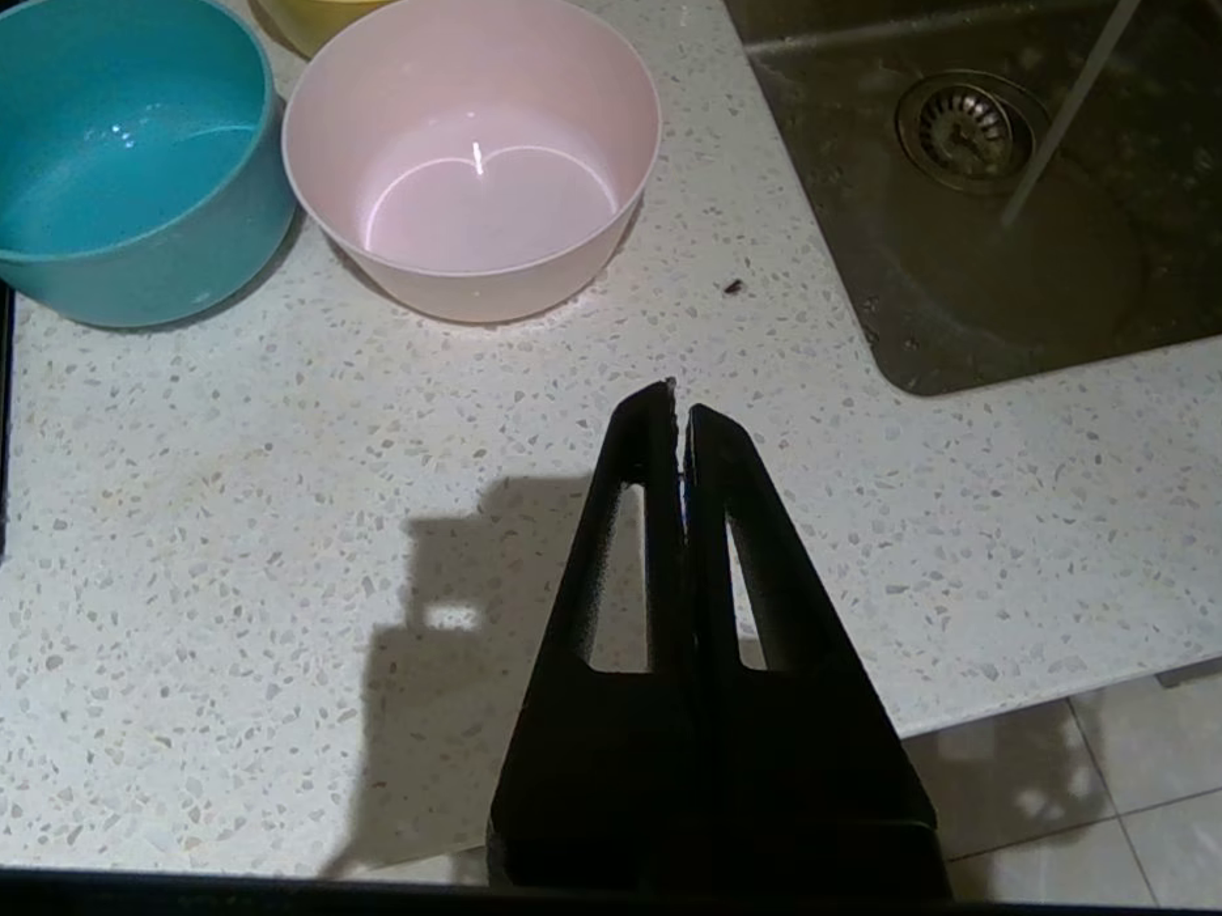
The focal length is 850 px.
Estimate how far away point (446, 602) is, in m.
0.248
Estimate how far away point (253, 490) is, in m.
0.261
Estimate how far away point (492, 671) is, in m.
0.240
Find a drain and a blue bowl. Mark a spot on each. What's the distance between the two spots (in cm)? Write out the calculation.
Drain: at (967, 115), depth ≈ 58.8 cm
Blue bowl: at (89, 122), depth ≈ 30.7 cm
Difference in the image plane ≈ 46.1 cm
Depth difference = 58.8 - 30.7 = 28.1 cm
Distance = √(difference in the image plane² + depth difference²) = √(46.1² + 28.1²) = 54.0 cm
